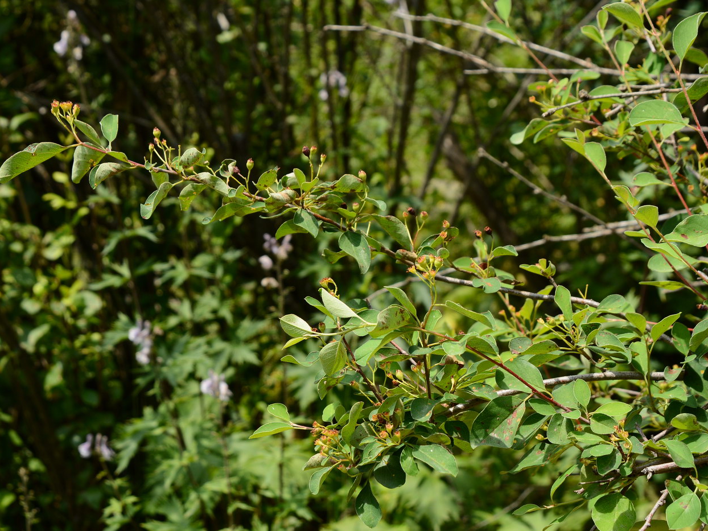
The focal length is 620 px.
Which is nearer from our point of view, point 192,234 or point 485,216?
point 192,234

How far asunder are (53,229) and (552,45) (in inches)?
102

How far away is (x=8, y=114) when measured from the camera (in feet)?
9.68

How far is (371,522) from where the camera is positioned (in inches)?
29.7

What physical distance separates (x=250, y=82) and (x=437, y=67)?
1723mm

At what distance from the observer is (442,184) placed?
541 cm

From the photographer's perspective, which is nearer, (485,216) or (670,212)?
(670,212)

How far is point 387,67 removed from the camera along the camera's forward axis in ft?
11.4

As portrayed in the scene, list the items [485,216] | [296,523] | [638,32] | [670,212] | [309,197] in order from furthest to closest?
[485,216] > [296,523] > [670,212] > [638,32] > [309,197]

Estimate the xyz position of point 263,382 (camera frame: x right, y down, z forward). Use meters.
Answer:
(-0.40, 0.52, 2.77)

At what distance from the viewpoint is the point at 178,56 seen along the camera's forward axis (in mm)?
2751

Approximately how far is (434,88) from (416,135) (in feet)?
1.23

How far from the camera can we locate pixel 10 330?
98.5 inches

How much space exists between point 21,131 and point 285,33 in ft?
4.34

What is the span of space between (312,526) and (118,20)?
8.30 ft

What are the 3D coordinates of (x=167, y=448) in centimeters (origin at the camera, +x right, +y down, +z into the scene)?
(-72, 70, 241)

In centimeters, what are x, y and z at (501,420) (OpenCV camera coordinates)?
(18, 19, 77)

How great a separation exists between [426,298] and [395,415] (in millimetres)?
1615

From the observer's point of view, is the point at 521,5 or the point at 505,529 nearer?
the point at 505,529

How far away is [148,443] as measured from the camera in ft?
8.66

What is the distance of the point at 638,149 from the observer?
45.3 inches

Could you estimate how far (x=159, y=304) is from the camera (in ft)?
9.36

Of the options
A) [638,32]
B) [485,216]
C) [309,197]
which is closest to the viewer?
[309,197]
